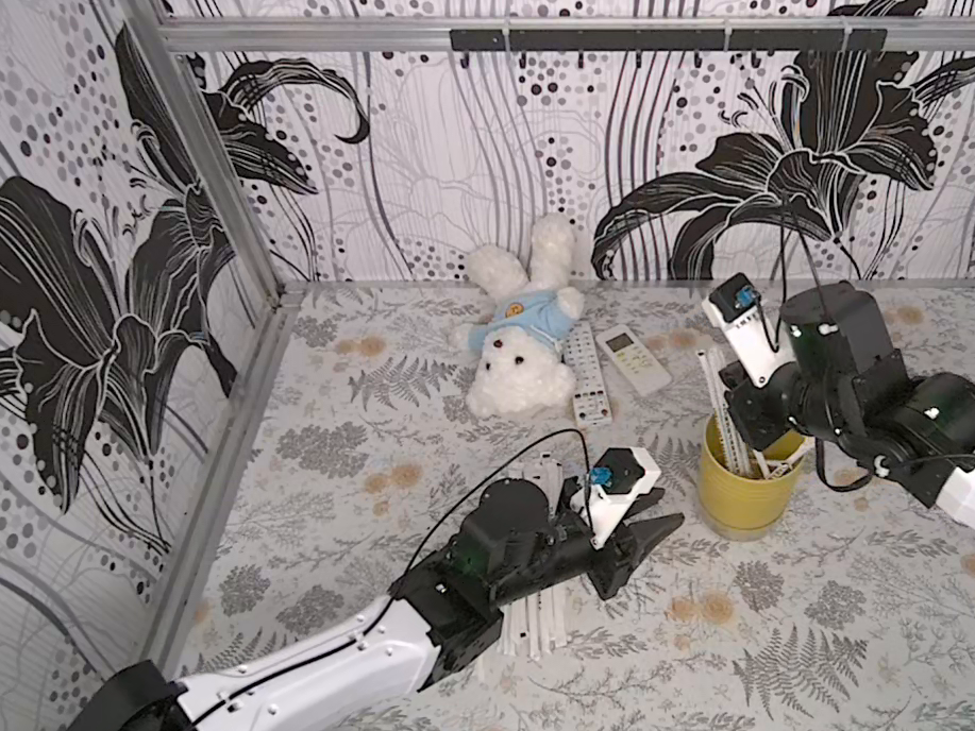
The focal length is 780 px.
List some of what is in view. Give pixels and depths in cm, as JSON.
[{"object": "white remote control", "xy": [587, 394], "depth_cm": 108.0}, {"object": "white teddy bear blue shirt", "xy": [523, 367], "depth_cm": 102.2}, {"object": "white remote with screen", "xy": [627, 354], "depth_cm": 113.4}]
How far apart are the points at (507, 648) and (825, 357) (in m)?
0.52
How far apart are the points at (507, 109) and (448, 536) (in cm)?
56.6
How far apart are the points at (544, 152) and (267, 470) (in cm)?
57.6
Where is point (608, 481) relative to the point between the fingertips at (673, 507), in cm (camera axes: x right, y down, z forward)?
-6.5, -4.3, -11.4
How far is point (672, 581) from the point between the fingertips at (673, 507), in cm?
20.4
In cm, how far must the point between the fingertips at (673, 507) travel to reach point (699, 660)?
22.1
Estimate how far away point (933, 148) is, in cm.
110.0
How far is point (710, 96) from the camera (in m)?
1.03
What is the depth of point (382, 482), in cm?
101.9
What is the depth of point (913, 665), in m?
0.86
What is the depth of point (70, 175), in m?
0.81
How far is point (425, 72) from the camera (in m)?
1.00
